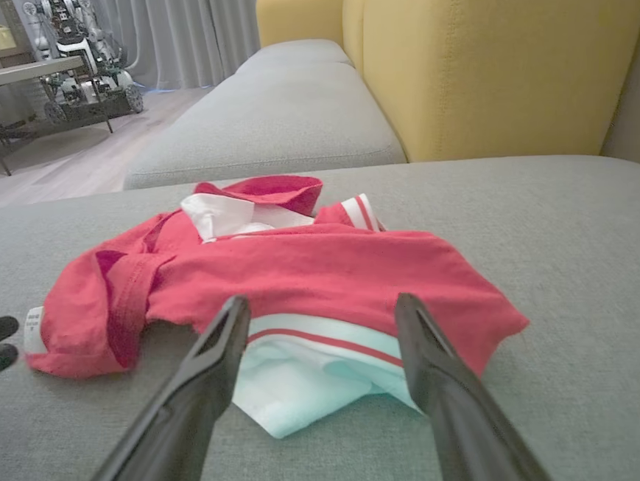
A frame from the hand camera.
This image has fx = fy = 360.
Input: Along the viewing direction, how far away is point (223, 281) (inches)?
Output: 7.5 in
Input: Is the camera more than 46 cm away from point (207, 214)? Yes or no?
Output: no
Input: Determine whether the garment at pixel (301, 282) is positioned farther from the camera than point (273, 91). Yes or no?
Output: no
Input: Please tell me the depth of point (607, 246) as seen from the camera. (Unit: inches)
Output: 11.7 in
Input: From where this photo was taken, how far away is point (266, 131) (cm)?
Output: 72.7 cm
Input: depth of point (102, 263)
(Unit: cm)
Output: 23.4 cm
